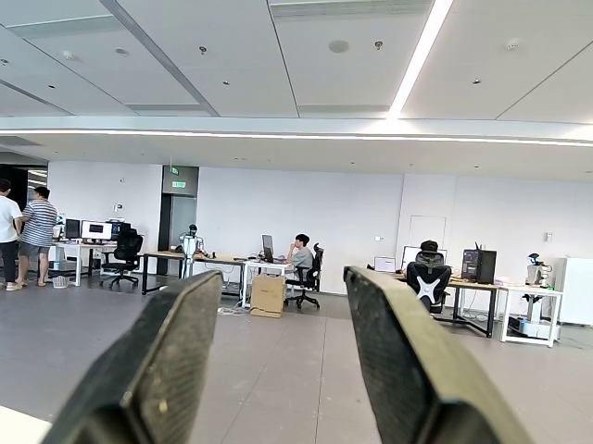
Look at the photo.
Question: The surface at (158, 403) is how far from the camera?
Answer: Around 5.9 centimeters.

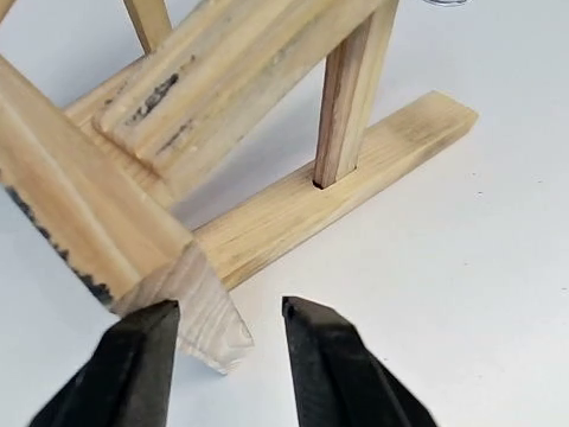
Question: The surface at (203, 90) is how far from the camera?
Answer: Around 11.2 centimeters.

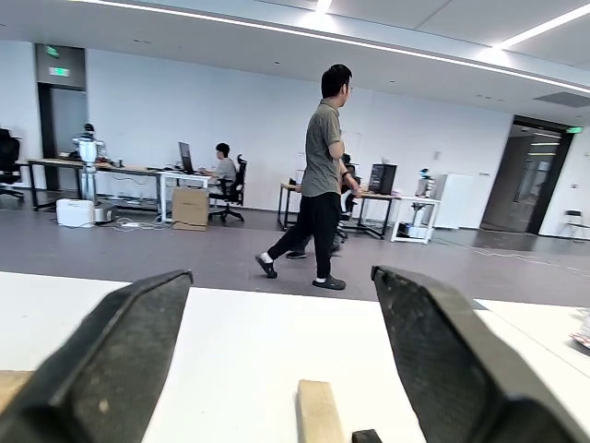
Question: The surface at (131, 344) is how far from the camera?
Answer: Around 6.4 centimeters.

